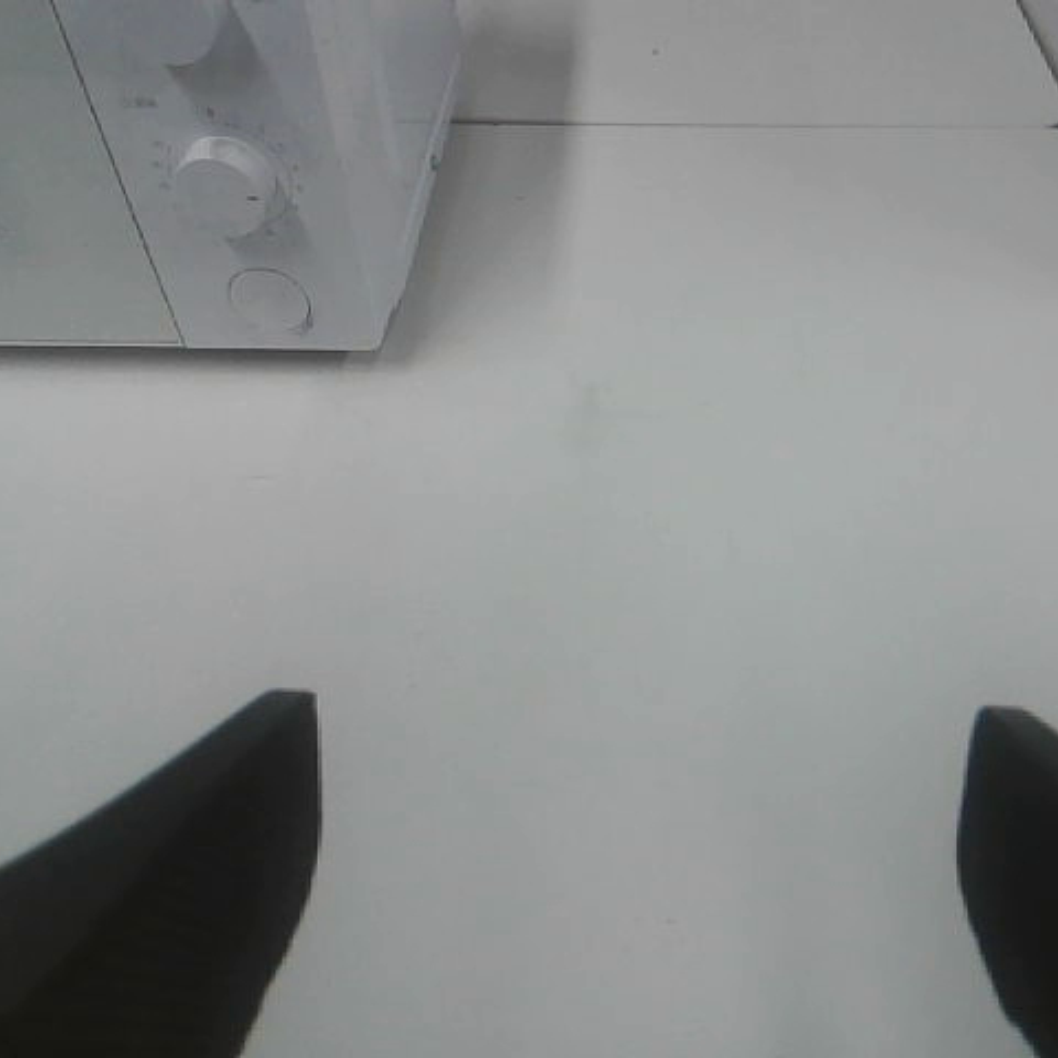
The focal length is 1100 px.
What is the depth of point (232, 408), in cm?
52.2
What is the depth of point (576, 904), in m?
0.354
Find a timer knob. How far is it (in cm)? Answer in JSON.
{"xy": [228, 186], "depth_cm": 44.3}
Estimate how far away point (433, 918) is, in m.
0.352
